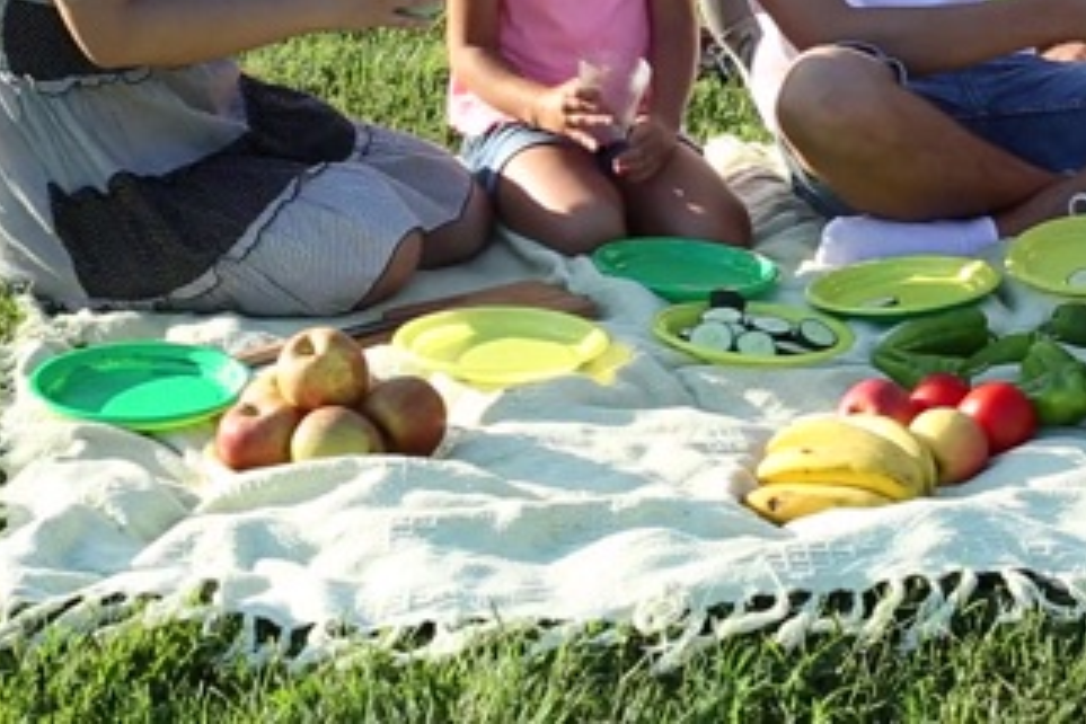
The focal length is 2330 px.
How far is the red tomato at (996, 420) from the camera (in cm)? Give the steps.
Endpoints: (978, 383), (1023, 444)
Physical size ≈ 11.8 cm
Size in pixels = sqrt((1023 - 978)^2 + (444 - 383)^2) = 76 px
Distance = focal length * physical size / size in pixels = 2330 * 11.8 / 76 = 361.8 cm
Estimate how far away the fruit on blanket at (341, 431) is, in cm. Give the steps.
Endpoints: (289, 450), (382, 440)
Physical size ≈ 14.2 cm
Size in pixels = sqrt((382 - 289)^2 + (450 - 440)^2) = 94 px
Distance = focal length * physical size / size in pixels = 2330 * 14.2 / 94 = 352.0 cm
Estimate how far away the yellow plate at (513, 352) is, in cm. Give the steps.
Endpoints: (391, 345), (612, 345)
Physical size ≈ 38.5 cm
Size in pixels = 612 - 391 = 221 px
Distance = focal length * physical size / size in pixels = 2330 * 38.5 / 221 = 405.9 cm
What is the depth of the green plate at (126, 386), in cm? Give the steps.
Endpoints: (28, 383), (248, 383)
Physical size ≈ 36.7 cm
Size in pixels = 248 - 28 = 220 px
Distance = focal length * physical size / size in pixels = 2330 * 36.7 / 220 = 388.7 cm
